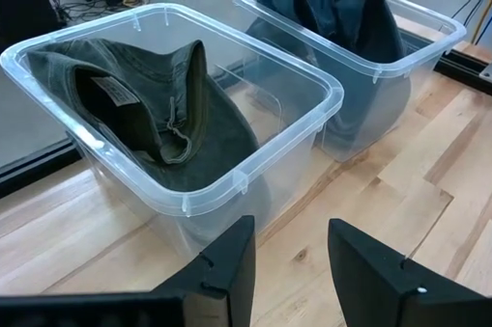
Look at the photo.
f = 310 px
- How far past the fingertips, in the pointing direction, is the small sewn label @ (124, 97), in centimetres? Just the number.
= 15.0
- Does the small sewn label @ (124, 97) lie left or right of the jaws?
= left
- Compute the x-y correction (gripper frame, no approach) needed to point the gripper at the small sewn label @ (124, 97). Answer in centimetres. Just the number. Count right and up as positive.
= -12.1, 3.1
